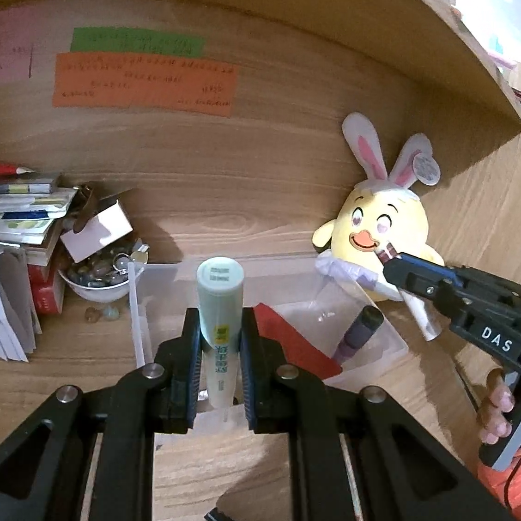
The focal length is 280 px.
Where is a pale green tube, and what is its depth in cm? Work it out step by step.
Location: (220, 312)
Edge pixels: (201, 333), (239, 333)
Size in the image = 239 − 201 = 38 px
True size ≈ 1.4 cm
Distance = focal length × true size / size in the image = 280 × 1.4 / 38 = 10.3 cm
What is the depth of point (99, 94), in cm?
25.7
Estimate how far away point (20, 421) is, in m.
0.17
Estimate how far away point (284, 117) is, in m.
0.34
